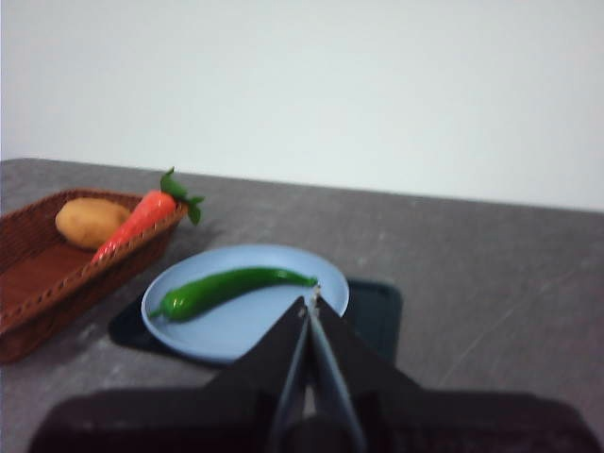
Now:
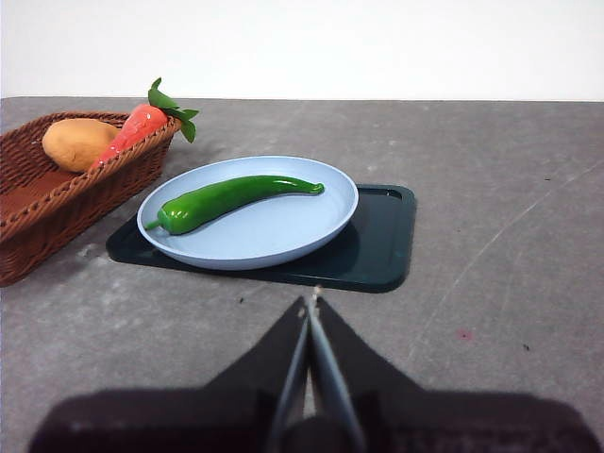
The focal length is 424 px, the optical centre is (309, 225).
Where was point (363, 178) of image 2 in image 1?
[354, 272]
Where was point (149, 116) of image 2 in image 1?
[160, 202]
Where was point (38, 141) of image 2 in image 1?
[51, 215]
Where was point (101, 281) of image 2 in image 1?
[101, 366]
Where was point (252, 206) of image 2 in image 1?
[249, 294]
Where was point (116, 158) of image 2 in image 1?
[127, 244]
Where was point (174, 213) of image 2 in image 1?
[176, 302]
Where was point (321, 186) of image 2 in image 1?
[314, 279]
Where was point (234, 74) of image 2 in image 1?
[239, 157]
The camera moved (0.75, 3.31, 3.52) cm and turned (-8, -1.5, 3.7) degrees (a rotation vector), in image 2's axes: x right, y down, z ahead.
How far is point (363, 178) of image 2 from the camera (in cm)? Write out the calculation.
In image 1: (354, 272)
Lens distortion: small
Without the rotation = (354, 272) rotated by (8, 1.5, -3.7) degrees = (366, 209)
Disparity in y = 209 − 178 = 31 px
Pixels from centre = 209 − 225 = -16 px
Depth = (focal length × move down − pixels from centre × move ahead) / disparity = (424 × 3.31 − (-16) × 3.52) / 31 = (1403.44 − (-56.32)) / 31 = 1459.76 / 31 = 47.1 cm
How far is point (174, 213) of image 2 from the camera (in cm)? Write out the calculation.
In image 1: (176, 302)
Lens distortion: small
Without the rotation = (176, 302) rotated by (8, 1.5, -3.7) degrees = (193, 249)
Disparity in y = 249 − 213 = 36 px
Pixels from centre = 249 − 225 = 24 px
Depth = (focal length × move down − pixels from centre × move ahead) / disparity = (424 × 3.31 − 24 × 3.52) / 36 = (1403.44 − 84.48) / 36 = 1318.96 / 36 = 36.6 cm
